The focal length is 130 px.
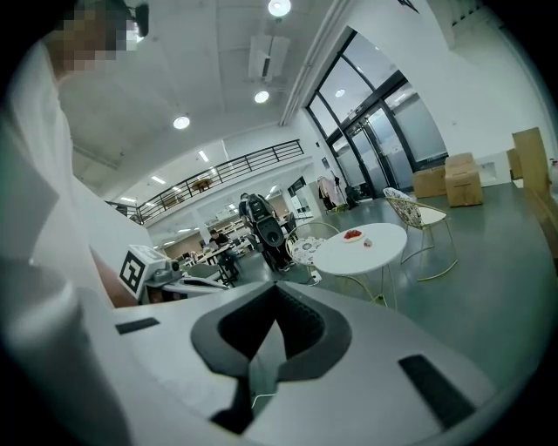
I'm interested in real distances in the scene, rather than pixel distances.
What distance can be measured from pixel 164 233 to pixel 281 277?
5.070 m

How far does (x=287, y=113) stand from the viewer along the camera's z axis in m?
4.580

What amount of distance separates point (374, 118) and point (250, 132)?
14.921 ft

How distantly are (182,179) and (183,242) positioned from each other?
8.525 ft

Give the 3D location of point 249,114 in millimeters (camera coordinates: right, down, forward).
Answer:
(-1135, -4323, 4466)

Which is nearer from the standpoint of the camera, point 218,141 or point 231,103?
point 231,103

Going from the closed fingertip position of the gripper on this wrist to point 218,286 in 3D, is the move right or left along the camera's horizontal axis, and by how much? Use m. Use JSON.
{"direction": "left", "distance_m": 0.097}

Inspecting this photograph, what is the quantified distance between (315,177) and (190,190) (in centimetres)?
523.0

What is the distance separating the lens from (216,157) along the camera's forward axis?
477.3cm

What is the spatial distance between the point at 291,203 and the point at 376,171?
11.988ft

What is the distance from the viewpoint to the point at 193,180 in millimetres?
4614

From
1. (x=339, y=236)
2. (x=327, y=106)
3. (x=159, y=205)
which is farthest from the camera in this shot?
(x=159, y=205)

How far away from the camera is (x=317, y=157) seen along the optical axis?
494.2 cm

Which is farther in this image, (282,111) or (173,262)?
(282,111)

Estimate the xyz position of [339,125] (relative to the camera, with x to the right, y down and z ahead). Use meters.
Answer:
(2.061, -3.184, 3.590)

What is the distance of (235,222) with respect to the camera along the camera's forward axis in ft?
16.258

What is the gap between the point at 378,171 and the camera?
3.188 m

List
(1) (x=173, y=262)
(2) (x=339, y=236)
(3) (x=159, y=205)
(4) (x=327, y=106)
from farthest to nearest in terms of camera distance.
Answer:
(3) (x=159, y=205) > (4) (x=327, y=106) > (2) (x=339, y=236) > (1) (x=173, y=262)

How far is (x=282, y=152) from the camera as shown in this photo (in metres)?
5.165

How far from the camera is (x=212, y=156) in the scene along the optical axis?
4722 millimetres

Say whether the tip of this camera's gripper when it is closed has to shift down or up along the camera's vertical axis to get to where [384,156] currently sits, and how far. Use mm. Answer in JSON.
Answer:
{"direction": "up", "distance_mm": 1813}

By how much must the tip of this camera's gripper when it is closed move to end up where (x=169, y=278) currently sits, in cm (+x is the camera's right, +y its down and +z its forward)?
(-18.1, 4.8, 7.4)

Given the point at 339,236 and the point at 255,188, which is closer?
the point at 339,236

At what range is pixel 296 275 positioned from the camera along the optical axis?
73.27 inches

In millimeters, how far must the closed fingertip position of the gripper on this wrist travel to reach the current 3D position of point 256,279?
2558

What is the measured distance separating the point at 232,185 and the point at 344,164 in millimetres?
4215

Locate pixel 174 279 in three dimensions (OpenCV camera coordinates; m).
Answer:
(-0.187, 0.107, 0.192)
